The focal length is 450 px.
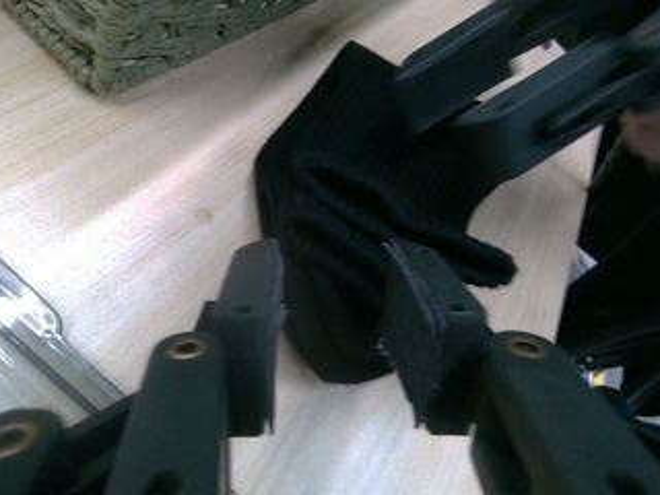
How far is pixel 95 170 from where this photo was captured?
12.8 centimetres

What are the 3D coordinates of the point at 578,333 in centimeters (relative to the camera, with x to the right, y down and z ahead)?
(23.4, 8.1, 44.5)

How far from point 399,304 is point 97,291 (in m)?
0.08

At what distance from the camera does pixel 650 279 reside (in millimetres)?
387

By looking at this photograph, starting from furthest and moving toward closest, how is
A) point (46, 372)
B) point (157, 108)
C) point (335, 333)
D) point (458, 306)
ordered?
point (157, 108)
point (335, 333)
point (46, 372)
point (458, 306)

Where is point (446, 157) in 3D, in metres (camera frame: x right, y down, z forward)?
(0.041, -0.032, 0.163)

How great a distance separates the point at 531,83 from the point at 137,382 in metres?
0.13

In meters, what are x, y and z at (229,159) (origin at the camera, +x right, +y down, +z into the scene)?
(-0.036, -0.031, 0.157)

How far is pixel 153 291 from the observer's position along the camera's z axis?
0.405 ft

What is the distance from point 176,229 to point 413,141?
0.288ft

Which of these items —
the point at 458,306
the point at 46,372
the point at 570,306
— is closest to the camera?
the point at 458,306

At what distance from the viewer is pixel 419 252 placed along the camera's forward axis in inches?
3.94

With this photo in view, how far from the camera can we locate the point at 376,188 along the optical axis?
130 millimetres

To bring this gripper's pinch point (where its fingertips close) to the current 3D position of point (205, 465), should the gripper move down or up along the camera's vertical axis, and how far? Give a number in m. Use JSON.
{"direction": "down", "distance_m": 0.016}

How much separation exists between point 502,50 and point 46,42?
0.14 m

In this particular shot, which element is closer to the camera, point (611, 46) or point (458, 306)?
point (458, 306)

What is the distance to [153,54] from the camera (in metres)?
0.14

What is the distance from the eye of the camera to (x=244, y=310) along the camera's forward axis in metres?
0.07

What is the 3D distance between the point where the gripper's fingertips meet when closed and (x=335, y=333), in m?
0.02

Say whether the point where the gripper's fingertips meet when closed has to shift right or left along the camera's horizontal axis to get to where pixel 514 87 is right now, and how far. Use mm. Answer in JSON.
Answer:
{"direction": "right", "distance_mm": 48}

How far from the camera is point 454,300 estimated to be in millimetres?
80

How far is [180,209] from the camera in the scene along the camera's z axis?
13.8 centimetres

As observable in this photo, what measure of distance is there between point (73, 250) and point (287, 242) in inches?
2.31

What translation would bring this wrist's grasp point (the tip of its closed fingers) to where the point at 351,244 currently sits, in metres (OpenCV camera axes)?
(0.006, -0.008, 0.008)

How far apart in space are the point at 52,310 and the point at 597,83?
0.476 feet

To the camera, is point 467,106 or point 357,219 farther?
point 467,106

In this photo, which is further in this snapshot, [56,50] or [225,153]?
[225,153]
